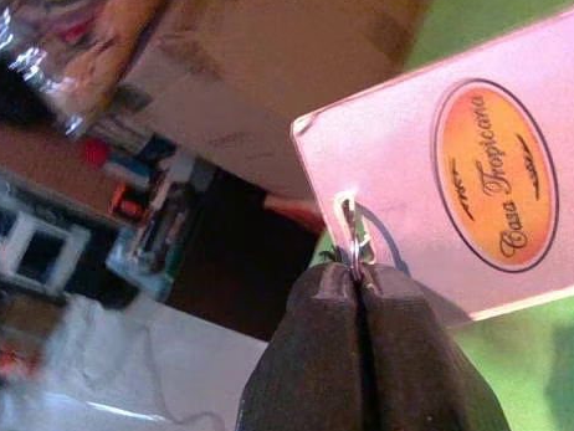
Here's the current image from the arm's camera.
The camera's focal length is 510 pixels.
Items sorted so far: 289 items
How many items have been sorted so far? 289 items
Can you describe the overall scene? A dark two-fingered gripper is in front of a pale card with an oval logo, set against a green surface. A brown cardboard box is nearby, and the background is a blurry, cluttered room seen at a tilt.
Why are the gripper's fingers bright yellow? The gripper's fingers aren't yellow; they are dark, close to black.
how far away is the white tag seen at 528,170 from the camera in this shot Depth: 4.0in.
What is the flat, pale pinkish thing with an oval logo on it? A tag or card
